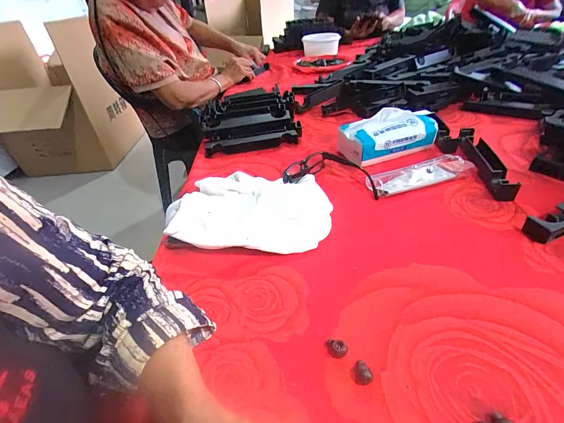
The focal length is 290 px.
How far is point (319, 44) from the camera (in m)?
1.159
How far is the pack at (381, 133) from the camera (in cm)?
54.6
